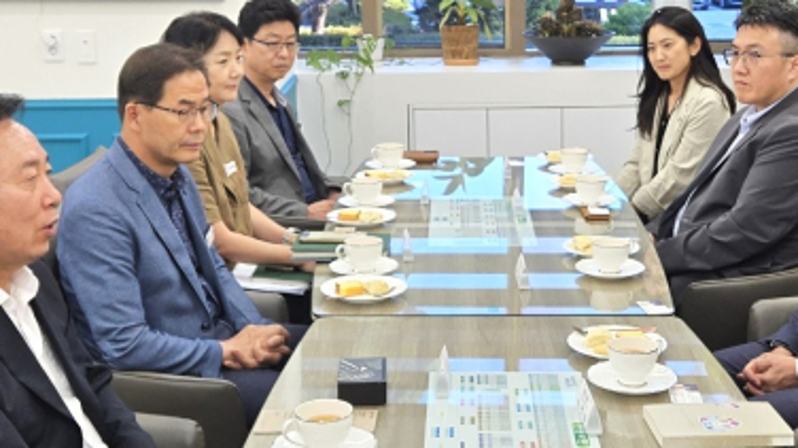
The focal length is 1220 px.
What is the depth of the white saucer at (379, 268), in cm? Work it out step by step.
Opposite edges: (328, 266), (399, 265)
Actual size ≈ 19.0 cm
Size in pixels = sqrt((399 - 328)^2 + (266 - 265)^2) = 71 px
Depth = focal length * actual size / size in pixels = 1220 * 19.0 / 71 = 326.5 cm
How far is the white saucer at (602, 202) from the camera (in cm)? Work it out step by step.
Opposite edges: (562, 199), (621, 201)
Actual size ≈ 19.9 cm
Size in pixels = sqrt((621 - 562)^2 + (201 - 199)^2) = 59 px
Depth = focal length * actual size / size in pixels = 1220 * 19.9 / 59 = 411.5 cm
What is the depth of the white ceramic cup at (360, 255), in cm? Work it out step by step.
Opposite edges: (342, 253), (383, 253)
Actual size ≈ 10.7 cm
Size in pixels = 383 - 342 = 41 px
Depth = focal length * actual size / size in pixels = 1220 * 10.7 / 41 = 318.4 cm
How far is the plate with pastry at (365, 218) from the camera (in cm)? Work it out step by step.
Opposite edges: (328, 217), (395, 217)
Actual size ≈ 21.2 cm
Size in pixels = 395 - 328 = 67 px
Depth = focal length * actual size / size in pixels = 1220 * 21.2 / 67 = 386.0 cm
